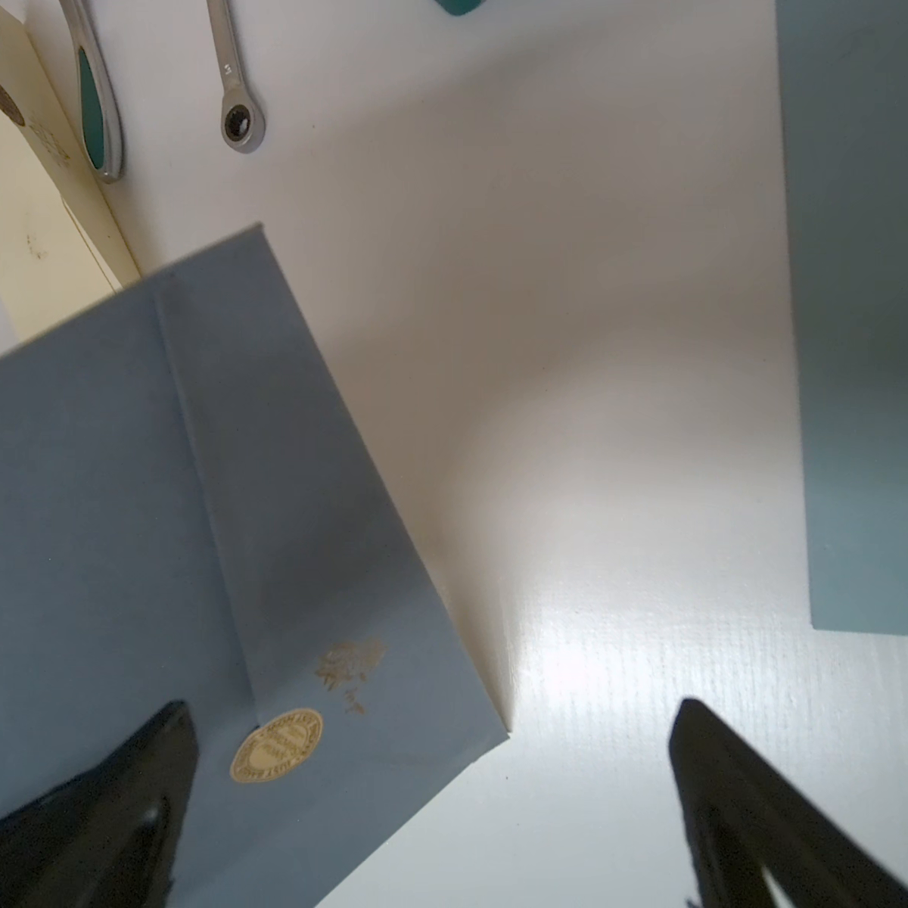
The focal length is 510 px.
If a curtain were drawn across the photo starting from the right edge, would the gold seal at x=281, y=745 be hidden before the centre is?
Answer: no
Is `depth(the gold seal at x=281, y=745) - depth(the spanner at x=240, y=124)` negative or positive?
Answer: negative
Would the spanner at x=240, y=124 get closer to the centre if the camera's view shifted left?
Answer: yes
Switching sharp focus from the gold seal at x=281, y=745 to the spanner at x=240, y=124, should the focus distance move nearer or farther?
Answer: farther
